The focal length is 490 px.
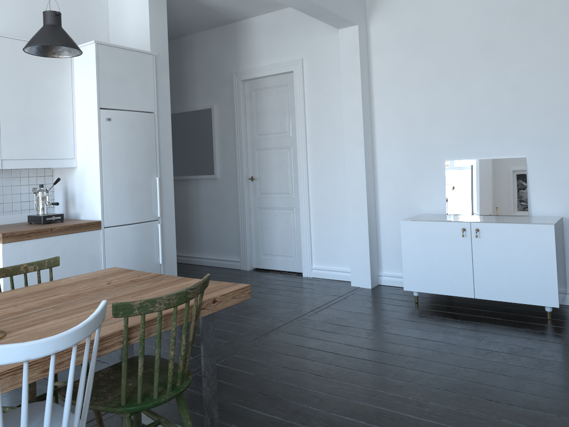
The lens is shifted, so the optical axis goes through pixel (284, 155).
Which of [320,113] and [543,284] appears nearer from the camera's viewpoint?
[543,284]

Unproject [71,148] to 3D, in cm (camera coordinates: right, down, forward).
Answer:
(-182, -5, 420)

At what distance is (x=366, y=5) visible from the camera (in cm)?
511

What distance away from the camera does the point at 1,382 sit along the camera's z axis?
1352 mm

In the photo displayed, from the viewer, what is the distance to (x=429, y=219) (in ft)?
20.0

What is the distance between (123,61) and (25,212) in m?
1.55

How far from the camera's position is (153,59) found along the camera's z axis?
456cm

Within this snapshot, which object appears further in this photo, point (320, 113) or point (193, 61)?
point (193, 61)

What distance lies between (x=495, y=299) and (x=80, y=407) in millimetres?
3325

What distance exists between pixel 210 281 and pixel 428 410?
1266mm

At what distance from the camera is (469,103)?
451 centimetres

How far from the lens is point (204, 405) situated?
7.13ft

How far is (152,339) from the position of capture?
3680mm

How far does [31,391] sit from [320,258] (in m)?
3.67

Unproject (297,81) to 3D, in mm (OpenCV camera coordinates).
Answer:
(143, -840, 5583)

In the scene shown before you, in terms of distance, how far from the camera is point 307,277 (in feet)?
18.0

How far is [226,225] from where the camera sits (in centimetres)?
625

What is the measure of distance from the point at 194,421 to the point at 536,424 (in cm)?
163

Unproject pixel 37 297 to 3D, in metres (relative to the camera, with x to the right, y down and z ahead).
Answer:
(-1.11, 0.64, 2.20)

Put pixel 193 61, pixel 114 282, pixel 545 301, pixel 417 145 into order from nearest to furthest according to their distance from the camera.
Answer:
pixel 114 282 → pixel 545 301 → pixel 417 145 → pixel 193 61

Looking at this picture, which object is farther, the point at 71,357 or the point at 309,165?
the point at 309,165

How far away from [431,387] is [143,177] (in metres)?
2.88

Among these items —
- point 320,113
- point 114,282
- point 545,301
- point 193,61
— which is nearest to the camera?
point 114,282
